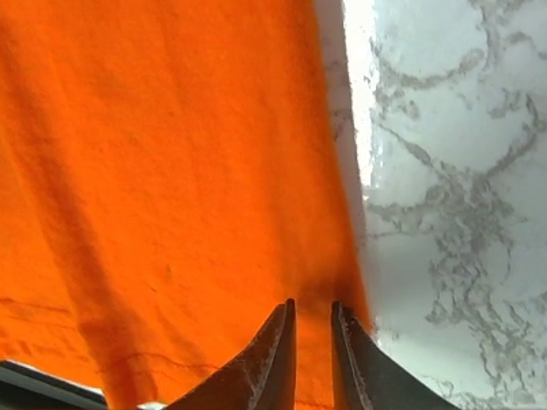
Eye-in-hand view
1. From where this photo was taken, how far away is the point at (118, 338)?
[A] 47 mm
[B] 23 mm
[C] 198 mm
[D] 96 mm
[C]
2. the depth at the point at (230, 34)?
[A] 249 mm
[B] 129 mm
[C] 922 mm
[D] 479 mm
[B]
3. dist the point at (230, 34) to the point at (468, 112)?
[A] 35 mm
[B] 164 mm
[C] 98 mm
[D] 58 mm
[D]
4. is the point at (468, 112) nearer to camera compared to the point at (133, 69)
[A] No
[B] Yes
[B]
